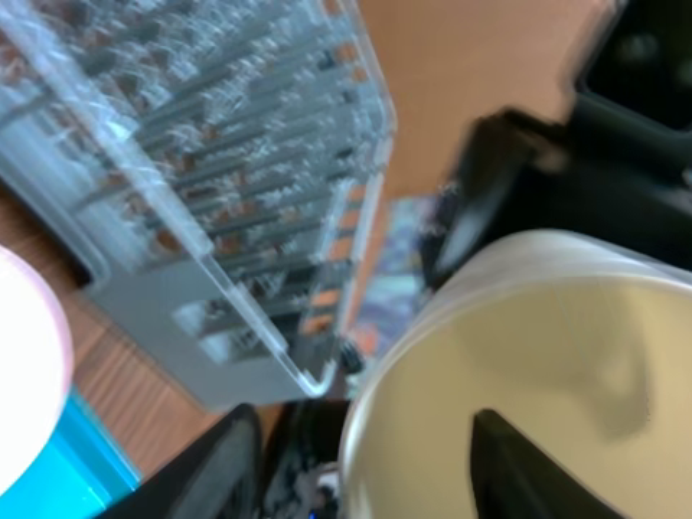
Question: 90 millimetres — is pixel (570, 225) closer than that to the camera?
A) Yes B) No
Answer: B

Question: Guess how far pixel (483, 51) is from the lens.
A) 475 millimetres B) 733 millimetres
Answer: B

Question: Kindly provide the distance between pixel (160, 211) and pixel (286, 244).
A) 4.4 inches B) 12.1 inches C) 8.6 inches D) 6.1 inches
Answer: C

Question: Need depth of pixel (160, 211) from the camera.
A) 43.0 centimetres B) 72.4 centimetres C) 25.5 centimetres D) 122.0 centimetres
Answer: C

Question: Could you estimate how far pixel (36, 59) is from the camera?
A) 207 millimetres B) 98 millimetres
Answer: A

